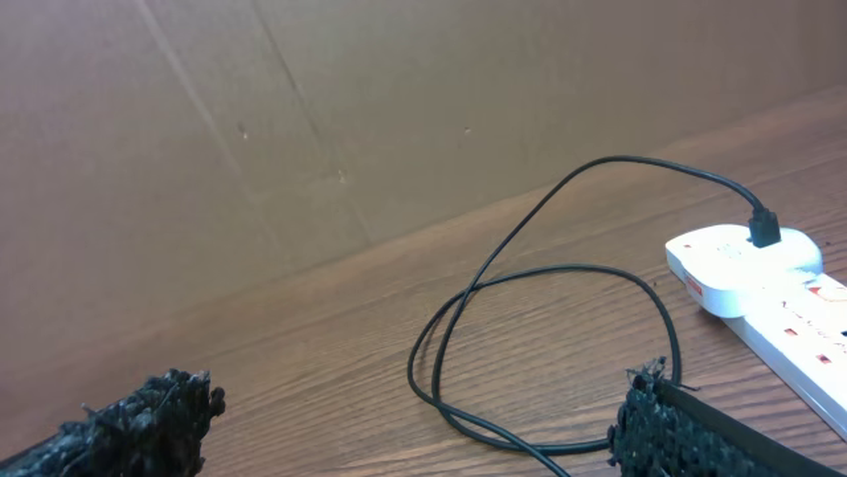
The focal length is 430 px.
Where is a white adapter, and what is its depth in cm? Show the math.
Pixel: (762, 286)
Edges: (750, 348), (822, 270)
Size in pixels = √((822 - 750)² + (348 - 270)²) = 106 px
Actual size ≈ 6.1 cm
Depth = focal length · actual size / size in pixels = 430 · 6.1 / 106 = 24.7 cm
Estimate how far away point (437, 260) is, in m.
0.54
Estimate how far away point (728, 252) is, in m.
0.28
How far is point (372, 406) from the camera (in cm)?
36.4
